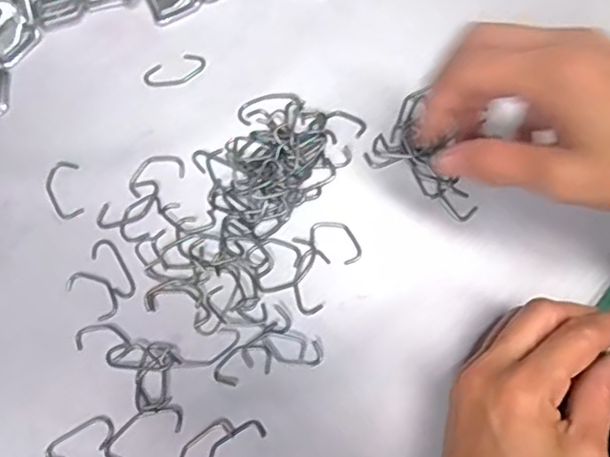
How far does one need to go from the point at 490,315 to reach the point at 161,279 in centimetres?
17.8

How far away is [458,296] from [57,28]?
11.41 inches

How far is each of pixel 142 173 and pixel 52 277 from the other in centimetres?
7.6

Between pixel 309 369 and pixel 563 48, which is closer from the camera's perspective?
pixel 563 48

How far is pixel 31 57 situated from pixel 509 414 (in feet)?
1.095

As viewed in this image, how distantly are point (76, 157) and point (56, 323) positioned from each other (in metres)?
0.096

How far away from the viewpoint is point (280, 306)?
33.0 cm

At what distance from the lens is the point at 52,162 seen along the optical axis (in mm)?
355

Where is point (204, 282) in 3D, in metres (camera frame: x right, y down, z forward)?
(-0.055, 0.029, 0.333)

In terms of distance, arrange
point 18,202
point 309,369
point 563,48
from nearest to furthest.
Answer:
1. point 563,48
2. point 309,369
3. point 18,202

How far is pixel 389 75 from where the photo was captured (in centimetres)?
36.1

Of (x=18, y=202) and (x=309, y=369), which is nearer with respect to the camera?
(x=309, y=369)

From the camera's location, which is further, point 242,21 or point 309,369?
point 242,21

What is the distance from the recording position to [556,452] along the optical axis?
24.3cm

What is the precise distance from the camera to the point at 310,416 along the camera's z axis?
12.21 inches

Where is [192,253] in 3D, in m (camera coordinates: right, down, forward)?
(-0.062, 0.014, 0.338)

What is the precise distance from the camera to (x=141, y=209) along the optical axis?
1.135 ft

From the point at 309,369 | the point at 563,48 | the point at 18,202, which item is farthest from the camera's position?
the point at 18,202

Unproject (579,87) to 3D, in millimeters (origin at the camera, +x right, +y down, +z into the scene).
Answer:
(102, -52, 225)

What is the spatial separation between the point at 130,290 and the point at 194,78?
132mm

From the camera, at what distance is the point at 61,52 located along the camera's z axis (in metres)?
0.374

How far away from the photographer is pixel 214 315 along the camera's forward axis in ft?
1.078

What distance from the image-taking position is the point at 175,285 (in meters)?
0.334
